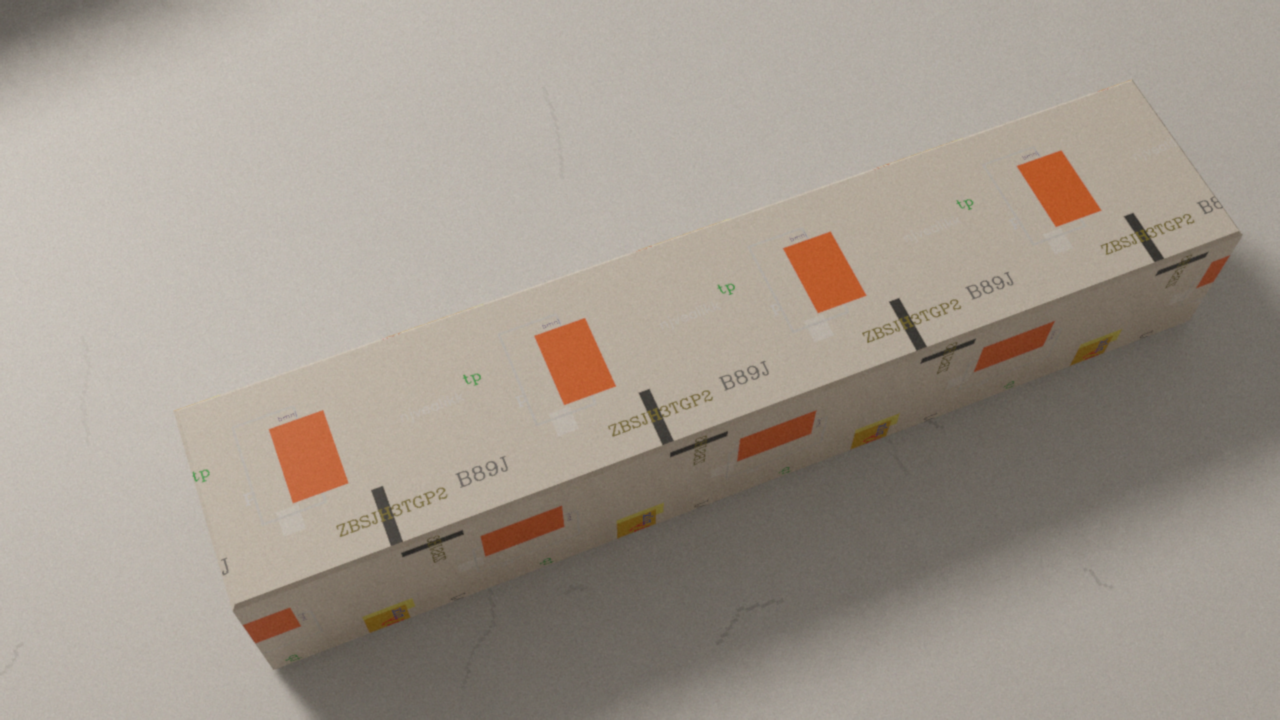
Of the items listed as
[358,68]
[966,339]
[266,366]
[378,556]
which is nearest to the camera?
[378,556]

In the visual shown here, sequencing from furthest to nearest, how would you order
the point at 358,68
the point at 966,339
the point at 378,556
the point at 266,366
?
the point at 358,68 > the point at 266,366 > the point at 966,339 > the point at 378,556

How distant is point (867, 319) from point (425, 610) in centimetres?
10.2

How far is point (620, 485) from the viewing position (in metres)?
0.283

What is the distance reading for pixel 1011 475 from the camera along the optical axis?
312mm

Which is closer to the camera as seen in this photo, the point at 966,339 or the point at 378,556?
the point at 378,556

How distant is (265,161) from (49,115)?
0.175ft

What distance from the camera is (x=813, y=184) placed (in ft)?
1.138

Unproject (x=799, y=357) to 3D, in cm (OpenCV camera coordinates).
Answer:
(3.0, 0.0, 28.6)

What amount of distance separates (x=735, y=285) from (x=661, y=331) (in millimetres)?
17

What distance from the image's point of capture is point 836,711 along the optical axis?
0.949 ft

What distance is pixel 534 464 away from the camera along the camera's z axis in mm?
275

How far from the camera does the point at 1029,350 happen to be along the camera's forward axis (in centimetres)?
30.7

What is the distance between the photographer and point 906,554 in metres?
0.304

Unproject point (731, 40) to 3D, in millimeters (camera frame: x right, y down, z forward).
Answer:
(22, -76, 367)

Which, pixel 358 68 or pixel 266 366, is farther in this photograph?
pixel 358 68

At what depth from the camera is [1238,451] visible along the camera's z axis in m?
0.315

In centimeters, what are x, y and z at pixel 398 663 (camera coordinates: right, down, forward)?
(-4.6, 5.8, 29.4)

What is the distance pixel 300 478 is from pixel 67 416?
74mm

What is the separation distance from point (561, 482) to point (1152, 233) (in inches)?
4.94

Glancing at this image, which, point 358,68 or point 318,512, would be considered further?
point 358,68

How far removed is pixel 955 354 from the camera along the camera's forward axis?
29.3 centimetres

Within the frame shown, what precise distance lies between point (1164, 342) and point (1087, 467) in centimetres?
3.6
